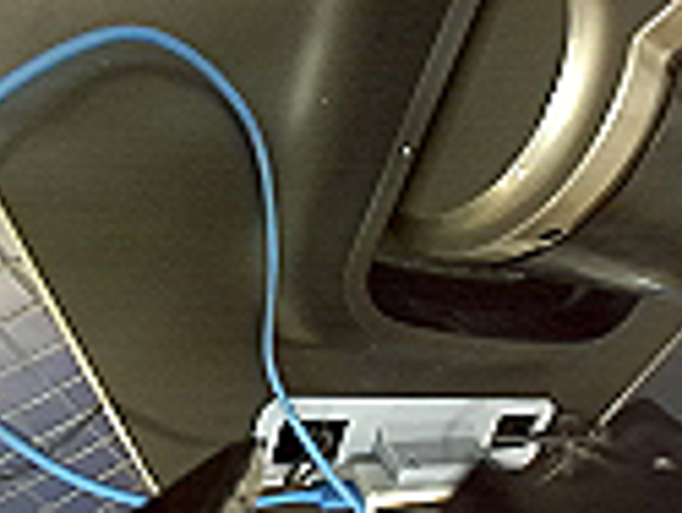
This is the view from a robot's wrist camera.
The distance from the camera to point (x=133, y=341) is 186 mm.
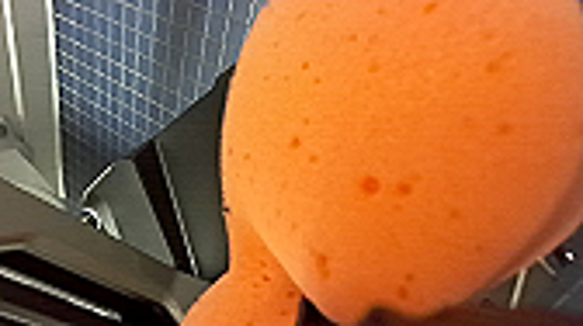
The distance from the camera to point (x=126, y=105) is 850 mm.
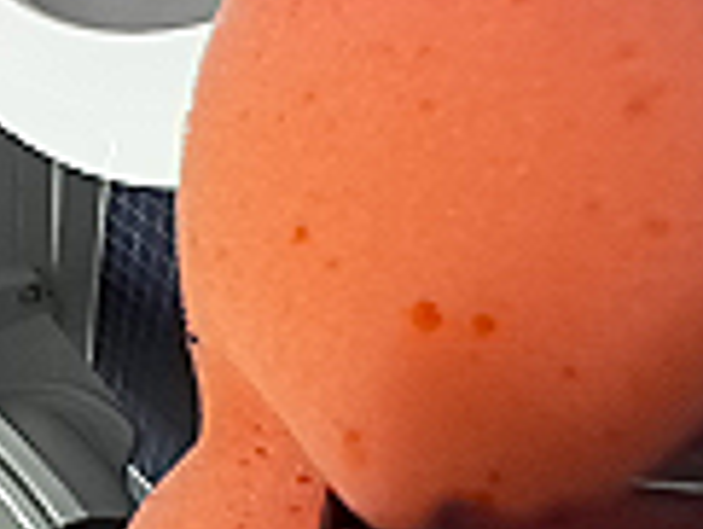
The distance from the camera to point (x=2, y=334) is 929 mm.
